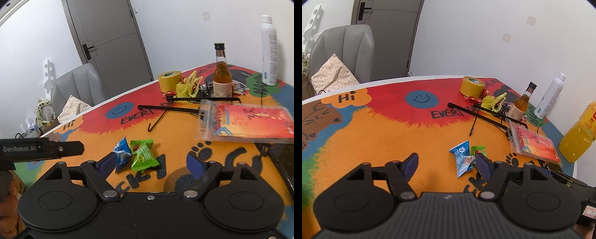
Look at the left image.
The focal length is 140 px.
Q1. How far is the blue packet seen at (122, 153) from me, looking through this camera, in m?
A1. 0.224 metres.

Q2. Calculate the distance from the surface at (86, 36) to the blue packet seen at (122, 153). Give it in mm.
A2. 1862 millimetres.

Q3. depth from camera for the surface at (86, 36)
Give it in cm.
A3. 142.0 centimetres.

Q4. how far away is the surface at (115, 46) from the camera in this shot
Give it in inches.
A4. 64.5 inches.

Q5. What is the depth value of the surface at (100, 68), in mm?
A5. 1701 millimetres.

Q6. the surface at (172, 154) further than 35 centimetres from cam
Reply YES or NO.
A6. NO.

